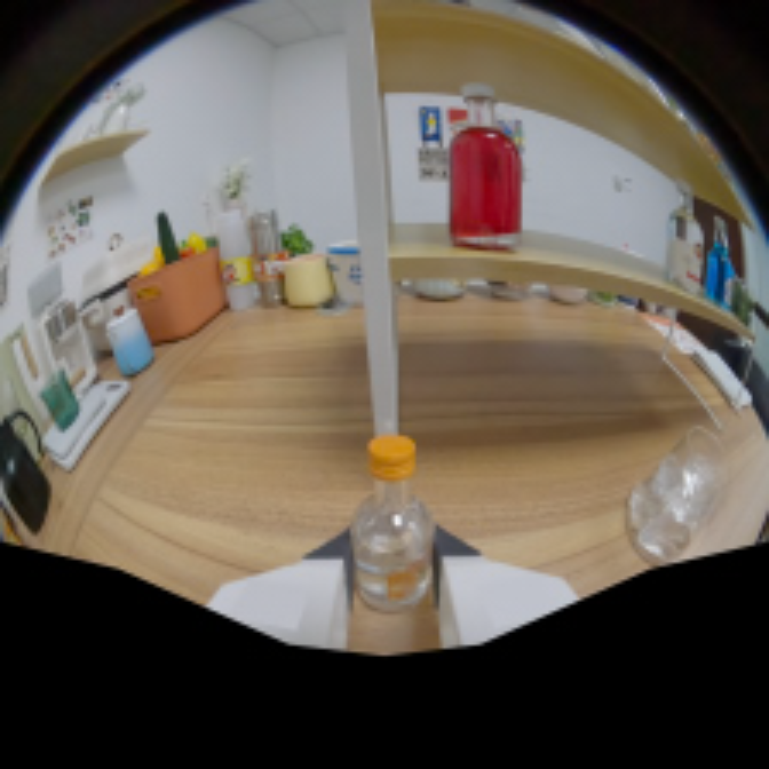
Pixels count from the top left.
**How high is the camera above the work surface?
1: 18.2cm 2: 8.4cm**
1

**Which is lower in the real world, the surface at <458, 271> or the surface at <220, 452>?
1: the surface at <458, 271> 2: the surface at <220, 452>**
2

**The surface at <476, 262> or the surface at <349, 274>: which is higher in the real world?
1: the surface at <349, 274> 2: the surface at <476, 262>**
2

